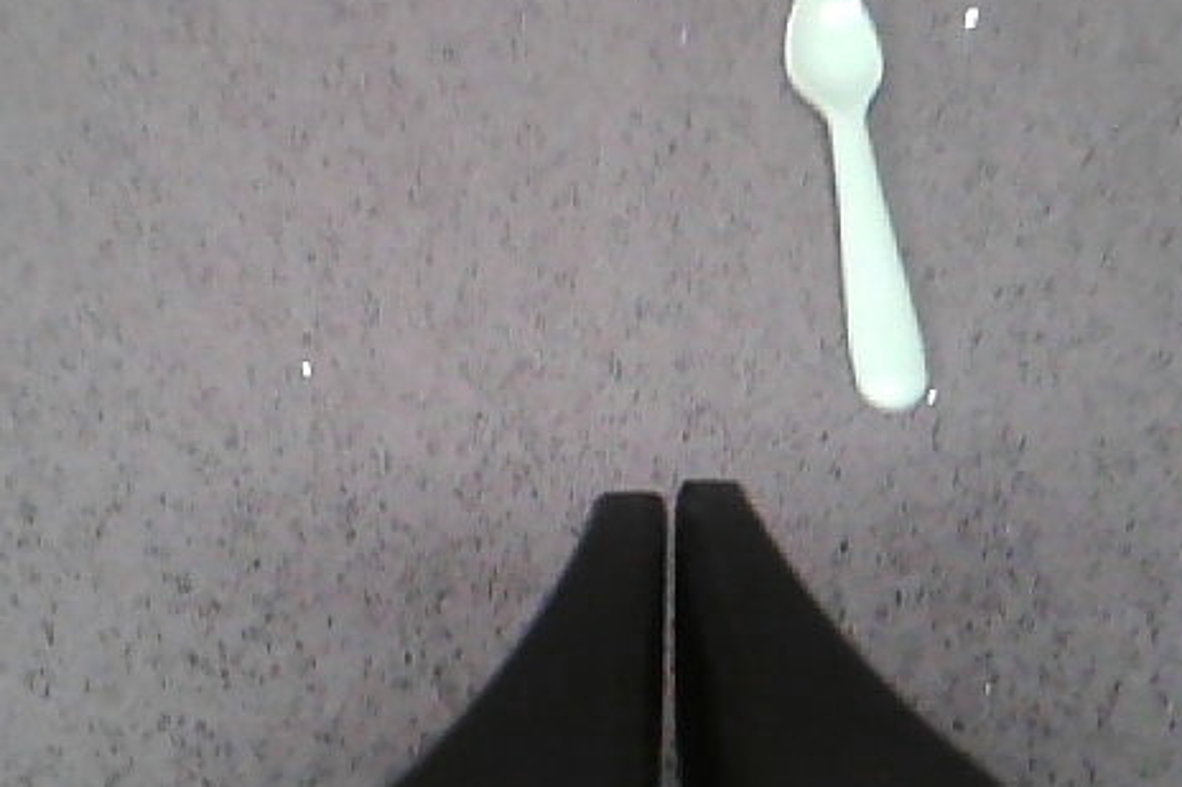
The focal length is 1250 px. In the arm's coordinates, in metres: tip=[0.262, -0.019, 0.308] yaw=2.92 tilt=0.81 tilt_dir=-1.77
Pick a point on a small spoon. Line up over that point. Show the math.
Small spoon: at (834, 54)
Going straight down, the gripper lands at: (656, 737)
Gap right in the picture: about 0.059 m
Gap up in the picture: about 0.218 m
Picture right, in the arm's axes = (cos(yaw), sin(yaw)) = (cos(2.92), sin(2.92)) = (-0.976, 0.220)
Picture up, in the arm's axes = (-sin(yaw), cos(yaw)) = (-0.220, -0.976)
Move = gap right * picture right + gap up * picture up = 0.059 * (-0.976, 0.220) + 0.218 * (-0.220, -0.976) = (-0.106, -0.200) m
New position = tip + move = (0.262, -0.019) + (-0.106, -0.200) = (0.156, -0.219) m
Length of the move = sqrt((-0.106)^2 + (-0.200)^2) = 0.226 m
Lined up before moving (within 0.02 m)? 0.226 >= 0.02, so no
